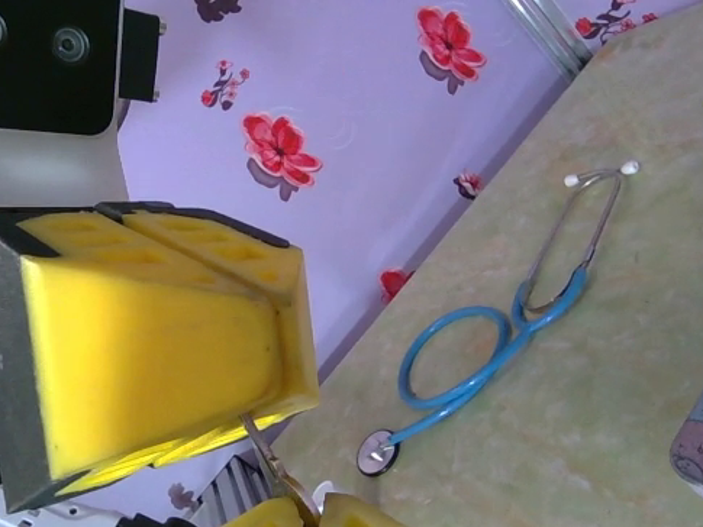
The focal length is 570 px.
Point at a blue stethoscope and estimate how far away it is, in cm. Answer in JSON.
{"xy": [377, 452], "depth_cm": 50.4}
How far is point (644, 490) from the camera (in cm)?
30.2
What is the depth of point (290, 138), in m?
0.733
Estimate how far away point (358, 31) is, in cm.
73.3
